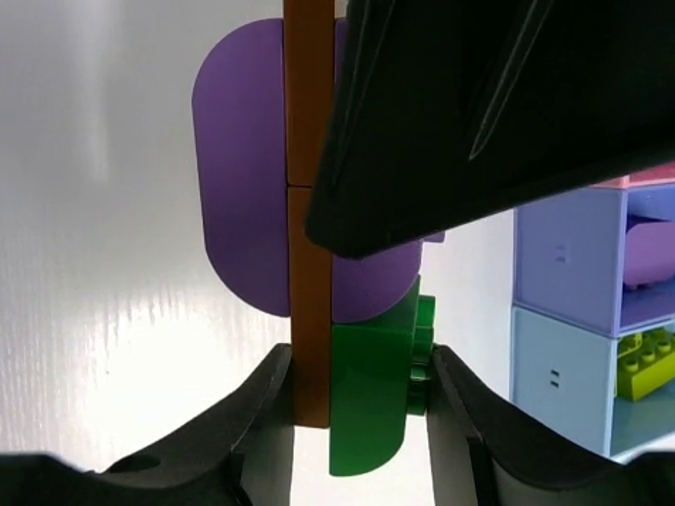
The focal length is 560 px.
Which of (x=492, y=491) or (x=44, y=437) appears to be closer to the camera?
(x=492, y=491)

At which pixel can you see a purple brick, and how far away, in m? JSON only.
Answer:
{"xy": [653, 253], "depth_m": 0.328}

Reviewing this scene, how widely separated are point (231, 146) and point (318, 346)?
0.159 ft

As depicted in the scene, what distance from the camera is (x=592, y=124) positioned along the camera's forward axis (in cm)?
7.7

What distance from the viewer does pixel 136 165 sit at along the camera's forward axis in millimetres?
237

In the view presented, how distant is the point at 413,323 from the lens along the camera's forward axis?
127 millimetres

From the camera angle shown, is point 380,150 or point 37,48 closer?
point 380,150

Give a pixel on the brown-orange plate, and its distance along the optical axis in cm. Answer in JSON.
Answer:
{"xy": [311, 309], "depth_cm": 12.5}

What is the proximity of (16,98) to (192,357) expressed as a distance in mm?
126

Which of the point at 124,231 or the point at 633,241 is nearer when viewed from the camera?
the point at 124,231

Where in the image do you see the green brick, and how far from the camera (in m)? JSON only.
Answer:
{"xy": [369, 398], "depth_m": 0.133}

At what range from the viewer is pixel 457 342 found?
32.1cm

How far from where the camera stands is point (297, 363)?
0.132m

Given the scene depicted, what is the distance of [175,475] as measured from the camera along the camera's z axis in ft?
0.219

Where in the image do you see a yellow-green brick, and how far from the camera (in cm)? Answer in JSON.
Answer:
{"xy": [648, 362], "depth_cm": 35.1}

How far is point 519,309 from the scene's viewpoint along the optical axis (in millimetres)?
330

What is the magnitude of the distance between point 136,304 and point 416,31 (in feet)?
0.646

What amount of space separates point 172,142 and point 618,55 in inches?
7.92

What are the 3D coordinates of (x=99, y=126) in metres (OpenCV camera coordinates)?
(-0.094, -0.050, 0.229)

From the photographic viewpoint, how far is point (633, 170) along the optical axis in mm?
78

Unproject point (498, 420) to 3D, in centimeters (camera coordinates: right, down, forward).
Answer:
(2.6, 2.8, 8.9)
